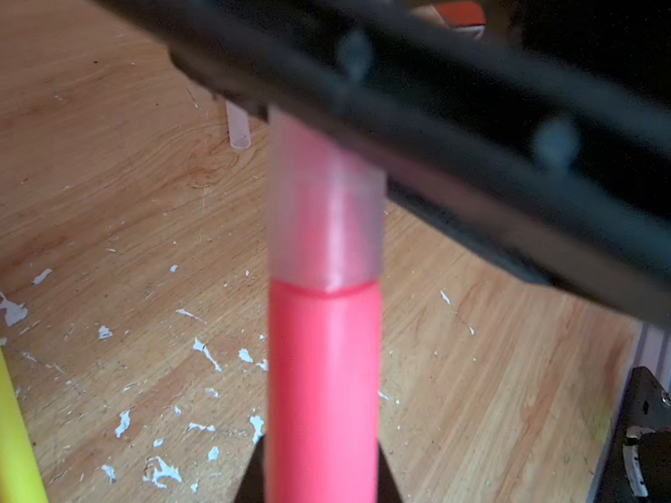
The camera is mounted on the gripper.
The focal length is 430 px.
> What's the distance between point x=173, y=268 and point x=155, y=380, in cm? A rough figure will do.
They're about 6 cm apart.
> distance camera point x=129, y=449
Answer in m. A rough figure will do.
About 0.22 m from the camera.
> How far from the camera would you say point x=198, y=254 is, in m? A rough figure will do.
That's 0.27 m.
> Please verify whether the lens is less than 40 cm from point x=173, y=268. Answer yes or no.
yes
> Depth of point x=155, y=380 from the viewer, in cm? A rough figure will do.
I'd estimate 24 cm.
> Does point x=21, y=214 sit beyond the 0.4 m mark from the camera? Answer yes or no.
no
